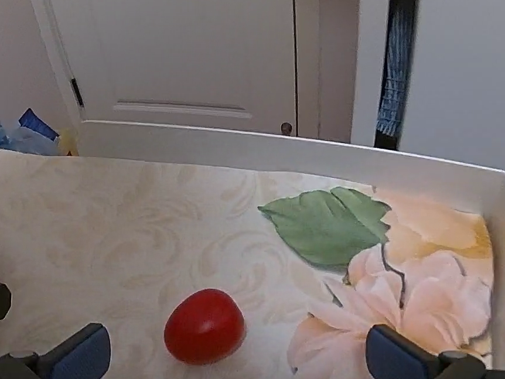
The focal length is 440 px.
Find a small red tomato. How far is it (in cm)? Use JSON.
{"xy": [204, 326], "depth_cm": 17.9}
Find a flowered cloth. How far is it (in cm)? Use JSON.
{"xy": [417, 265], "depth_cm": 20.8}
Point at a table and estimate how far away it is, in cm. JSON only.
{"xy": [82, 237], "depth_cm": 24.9}
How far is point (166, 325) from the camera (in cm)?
18.8
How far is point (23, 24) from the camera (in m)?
1.15
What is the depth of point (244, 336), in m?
0.19
